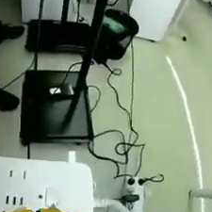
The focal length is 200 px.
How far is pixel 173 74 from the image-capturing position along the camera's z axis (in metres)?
1.571

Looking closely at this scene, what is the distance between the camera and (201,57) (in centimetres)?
193.8

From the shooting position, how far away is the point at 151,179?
102.1 centimetres

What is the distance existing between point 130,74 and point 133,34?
283mm

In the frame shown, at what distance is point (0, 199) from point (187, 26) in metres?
2.631

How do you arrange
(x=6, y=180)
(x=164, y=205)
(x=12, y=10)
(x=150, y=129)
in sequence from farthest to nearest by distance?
(x=12, y=10) > (x=150, y=129) > (x=164, y=205) > (x=6, y=180)

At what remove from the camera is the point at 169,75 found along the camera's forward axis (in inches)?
60.58

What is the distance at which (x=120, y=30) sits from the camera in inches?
46.85

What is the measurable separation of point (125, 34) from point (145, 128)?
0.593 meters

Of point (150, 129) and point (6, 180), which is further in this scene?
point (150, 129)

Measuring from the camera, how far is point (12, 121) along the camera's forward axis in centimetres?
96.0

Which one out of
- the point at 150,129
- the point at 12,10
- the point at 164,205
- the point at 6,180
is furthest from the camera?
the point at 12,10

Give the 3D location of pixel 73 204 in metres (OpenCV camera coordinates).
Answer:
(-0.024, 0.087, 0.158)

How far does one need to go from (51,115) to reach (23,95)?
8.53 inches

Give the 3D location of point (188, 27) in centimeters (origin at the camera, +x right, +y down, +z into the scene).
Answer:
(113.3, -96.3, 225.2)

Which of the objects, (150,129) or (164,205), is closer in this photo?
(164,205)

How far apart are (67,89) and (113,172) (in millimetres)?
501

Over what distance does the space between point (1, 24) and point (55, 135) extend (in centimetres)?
89.0

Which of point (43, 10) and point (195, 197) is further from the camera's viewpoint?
point (43, 10)

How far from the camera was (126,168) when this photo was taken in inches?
40.00

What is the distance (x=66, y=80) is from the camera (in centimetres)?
112.6

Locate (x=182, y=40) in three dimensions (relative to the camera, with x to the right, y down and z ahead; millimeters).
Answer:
(870, -679, 1962)

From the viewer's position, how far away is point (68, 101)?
3.442ft
